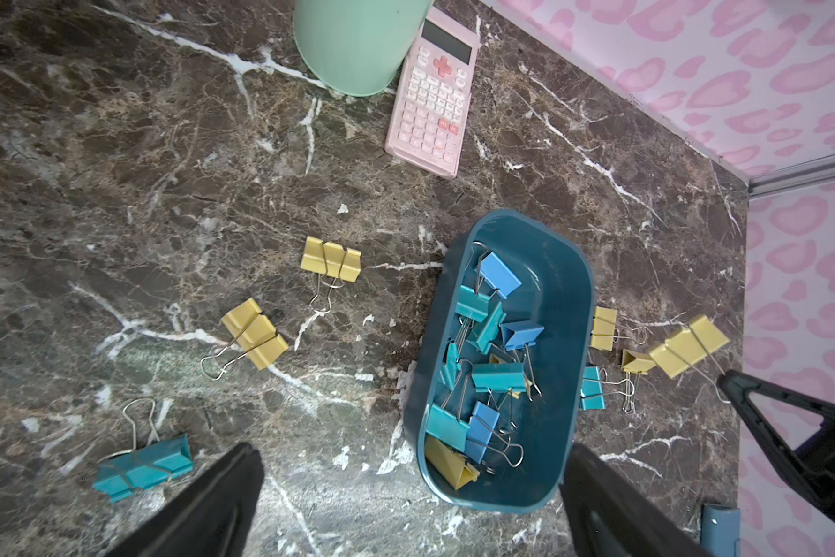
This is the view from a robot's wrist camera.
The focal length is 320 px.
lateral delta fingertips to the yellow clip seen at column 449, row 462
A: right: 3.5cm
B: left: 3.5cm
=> A
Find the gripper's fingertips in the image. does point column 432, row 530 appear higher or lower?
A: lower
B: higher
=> A
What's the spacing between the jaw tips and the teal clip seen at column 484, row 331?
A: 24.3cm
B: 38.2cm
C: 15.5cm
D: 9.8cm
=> A
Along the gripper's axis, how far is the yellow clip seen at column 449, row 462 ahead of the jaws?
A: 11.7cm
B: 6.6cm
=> A
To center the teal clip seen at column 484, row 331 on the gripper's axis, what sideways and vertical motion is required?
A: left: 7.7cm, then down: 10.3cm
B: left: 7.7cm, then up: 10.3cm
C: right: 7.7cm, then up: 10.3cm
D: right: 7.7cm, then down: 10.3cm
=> D
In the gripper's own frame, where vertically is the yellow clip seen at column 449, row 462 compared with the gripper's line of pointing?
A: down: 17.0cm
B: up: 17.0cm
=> A
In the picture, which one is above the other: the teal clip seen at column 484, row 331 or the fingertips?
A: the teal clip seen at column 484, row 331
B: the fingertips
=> A
